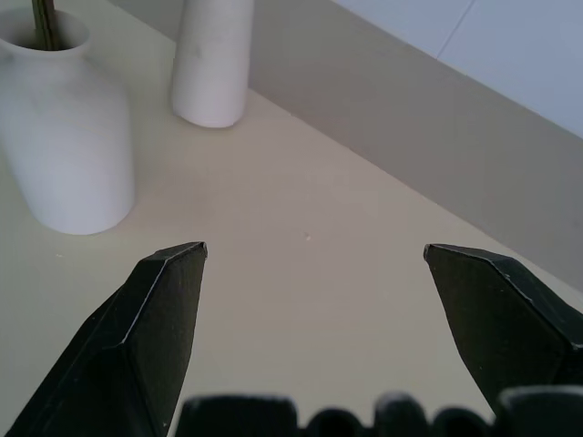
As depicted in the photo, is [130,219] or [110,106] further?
[130,219]

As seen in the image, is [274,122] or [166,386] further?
[274,122]

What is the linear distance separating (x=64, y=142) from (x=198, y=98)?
0.167 m

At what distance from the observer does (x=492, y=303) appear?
73 mm

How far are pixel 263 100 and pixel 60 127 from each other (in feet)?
0.984

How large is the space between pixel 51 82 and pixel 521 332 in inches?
9.00

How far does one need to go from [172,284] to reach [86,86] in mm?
176

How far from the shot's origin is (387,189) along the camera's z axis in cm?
43.3

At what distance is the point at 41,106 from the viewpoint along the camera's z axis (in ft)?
0.633

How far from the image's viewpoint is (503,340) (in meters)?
0.070

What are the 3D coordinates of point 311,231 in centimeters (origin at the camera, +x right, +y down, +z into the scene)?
(2.4, 1.3, 35.1)

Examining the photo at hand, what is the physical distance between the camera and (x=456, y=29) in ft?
2.076

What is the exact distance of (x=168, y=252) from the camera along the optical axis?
0.283ft

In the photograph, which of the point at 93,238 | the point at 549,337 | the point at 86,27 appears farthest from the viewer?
the point at 93,238

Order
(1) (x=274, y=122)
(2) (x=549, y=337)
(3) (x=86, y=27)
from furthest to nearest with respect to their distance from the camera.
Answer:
1. (1) (x=274, y=122)
2. (3) (x=86, y=27)
3. (2) (x=549, y=337)

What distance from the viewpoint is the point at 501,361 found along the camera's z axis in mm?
70

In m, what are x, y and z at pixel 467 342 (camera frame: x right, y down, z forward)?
(0.042, 0.029, 0.082)

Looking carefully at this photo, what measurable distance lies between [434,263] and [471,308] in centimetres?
2.0

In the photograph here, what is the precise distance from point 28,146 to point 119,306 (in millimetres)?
199

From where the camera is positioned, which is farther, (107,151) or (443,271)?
(107,151)

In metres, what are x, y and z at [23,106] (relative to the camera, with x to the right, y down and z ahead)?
(-0.144, -0.061, 0.193)

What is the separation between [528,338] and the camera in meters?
0.064

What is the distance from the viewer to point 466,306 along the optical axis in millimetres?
82
